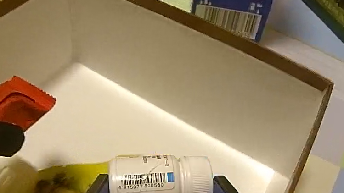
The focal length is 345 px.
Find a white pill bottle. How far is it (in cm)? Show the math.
Location: (160, 183)
Edge pixels: (108, 184), (212, 181)
Apparent size = √((212 − 108)² + (184 − 181)²) = 104 px
True size ≈ 4.1 cm
Distance = focal length × true size ÷ apparent size = 345 × 4.1 ÷ 104 = 13.6 cm
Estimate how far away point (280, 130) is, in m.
0.264
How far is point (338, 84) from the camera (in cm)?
38.7
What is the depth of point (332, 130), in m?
0.338
